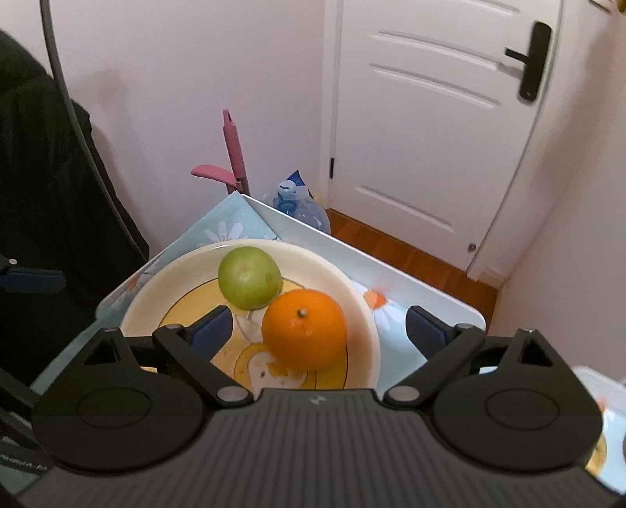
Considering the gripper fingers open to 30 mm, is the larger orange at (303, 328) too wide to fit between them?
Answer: yes
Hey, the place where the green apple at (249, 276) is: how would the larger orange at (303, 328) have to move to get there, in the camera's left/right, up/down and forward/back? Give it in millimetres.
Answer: left: 43 / up: 30 / forward: 35
